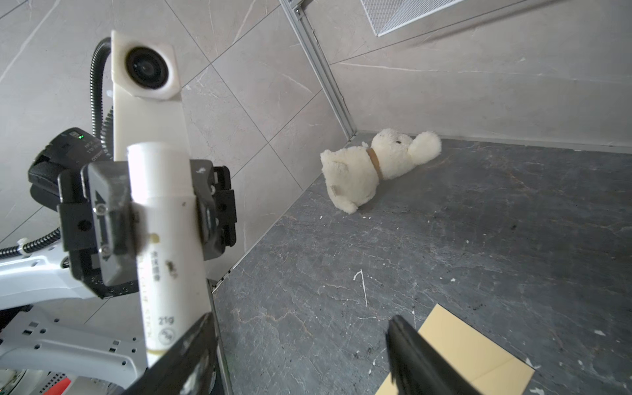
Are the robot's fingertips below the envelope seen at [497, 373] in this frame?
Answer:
no
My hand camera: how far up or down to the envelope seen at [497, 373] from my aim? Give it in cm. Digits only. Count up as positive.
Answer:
-20.3
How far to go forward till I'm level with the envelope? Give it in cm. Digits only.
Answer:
8.1
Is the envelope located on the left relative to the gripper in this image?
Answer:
no
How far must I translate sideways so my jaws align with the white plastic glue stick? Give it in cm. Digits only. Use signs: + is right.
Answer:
-4.9
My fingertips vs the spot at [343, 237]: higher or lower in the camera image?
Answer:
lower
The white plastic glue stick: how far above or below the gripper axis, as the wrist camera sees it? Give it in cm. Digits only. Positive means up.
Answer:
+2.9
